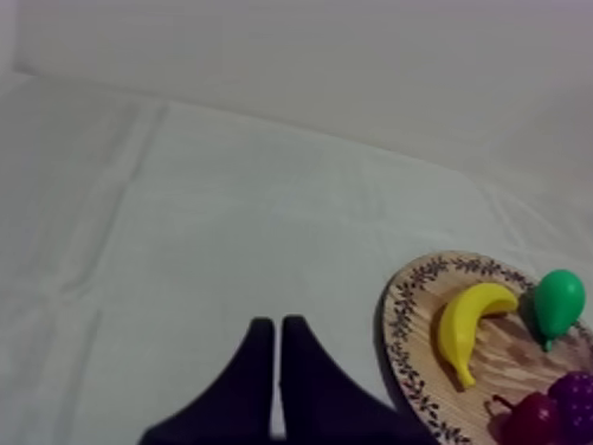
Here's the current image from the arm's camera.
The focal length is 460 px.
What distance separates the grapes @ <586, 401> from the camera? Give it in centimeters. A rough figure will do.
About 32 centimeters.
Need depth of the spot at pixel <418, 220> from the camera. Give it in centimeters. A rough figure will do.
About 57 centimeters.
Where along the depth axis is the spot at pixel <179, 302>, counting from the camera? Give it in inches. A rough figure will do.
About 14 inches.
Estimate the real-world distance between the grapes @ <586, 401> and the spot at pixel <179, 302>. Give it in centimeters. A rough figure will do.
About 36 centimeters.
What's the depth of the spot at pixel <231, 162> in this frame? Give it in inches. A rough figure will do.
About 22 inches.
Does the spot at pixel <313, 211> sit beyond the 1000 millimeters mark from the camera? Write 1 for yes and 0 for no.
0
